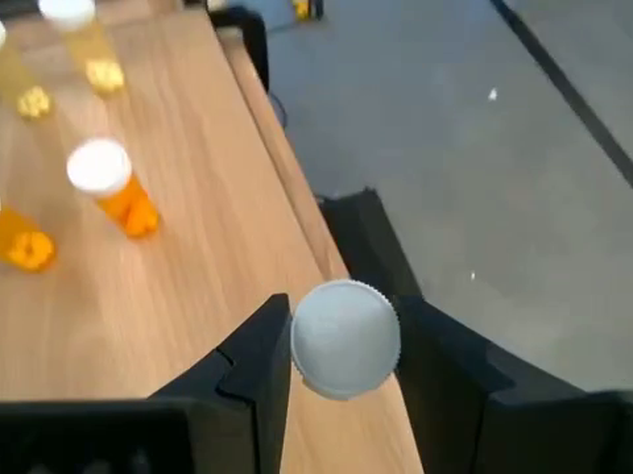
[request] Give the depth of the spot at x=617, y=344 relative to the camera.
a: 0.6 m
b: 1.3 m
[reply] b
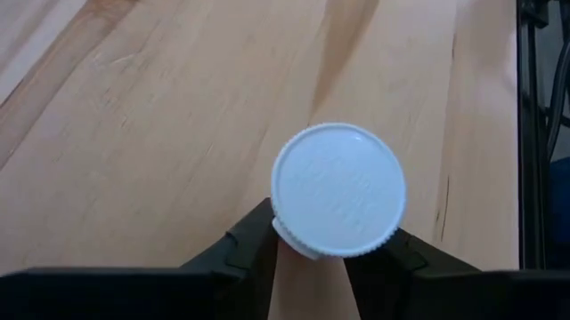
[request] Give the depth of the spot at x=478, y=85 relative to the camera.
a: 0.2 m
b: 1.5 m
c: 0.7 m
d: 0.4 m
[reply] a
